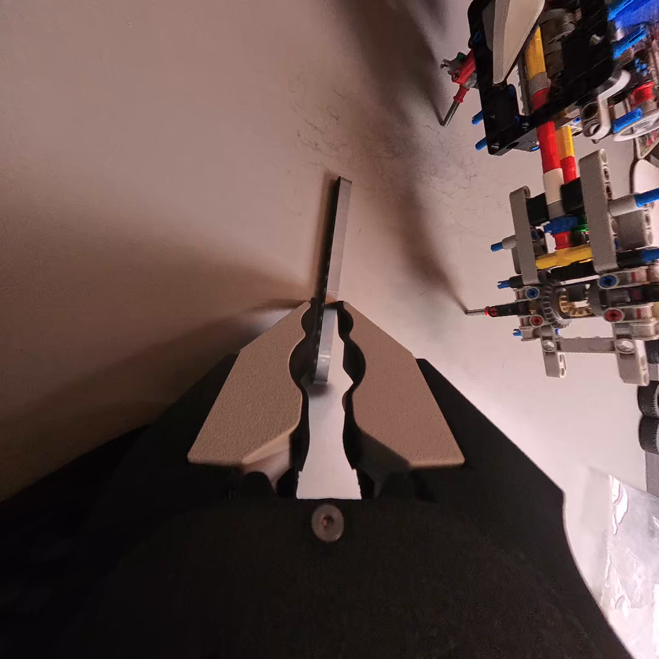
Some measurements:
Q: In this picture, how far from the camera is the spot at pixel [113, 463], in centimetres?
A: 10.5 cm
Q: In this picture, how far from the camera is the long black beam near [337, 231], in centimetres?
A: 16.1 cm
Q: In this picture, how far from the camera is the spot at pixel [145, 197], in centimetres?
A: 12.4 cm
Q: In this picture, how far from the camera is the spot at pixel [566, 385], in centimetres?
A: 26.4 cm
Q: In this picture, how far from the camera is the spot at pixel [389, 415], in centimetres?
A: 7.4 cm
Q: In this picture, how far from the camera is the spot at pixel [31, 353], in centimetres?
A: 10.7 cm
